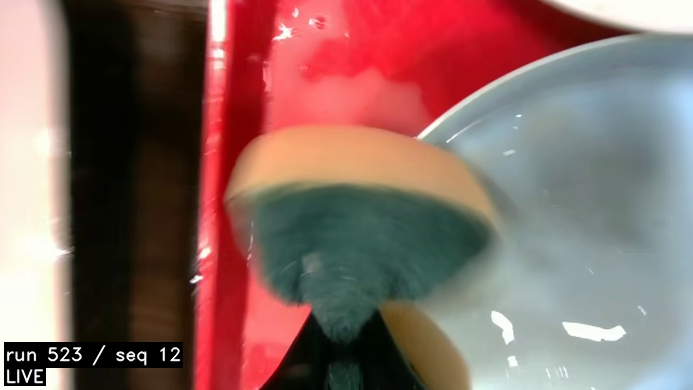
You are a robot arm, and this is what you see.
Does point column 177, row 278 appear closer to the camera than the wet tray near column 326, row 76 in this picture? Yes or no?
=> no
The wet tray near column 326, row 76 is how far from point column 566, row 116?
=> around 7.9 cm
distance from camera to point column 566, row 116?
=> around 11.2 cm
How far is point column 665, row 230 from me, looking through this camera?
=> around 12.6 cm
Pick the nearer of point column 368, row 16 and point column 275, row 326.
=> point column 368, row 16
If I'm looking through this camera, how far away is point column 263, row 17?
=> around 11.1 cm
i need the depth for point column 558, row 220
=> around 12.4 cm
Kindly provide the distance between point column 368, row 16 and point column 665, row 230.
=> around 13.0 cm
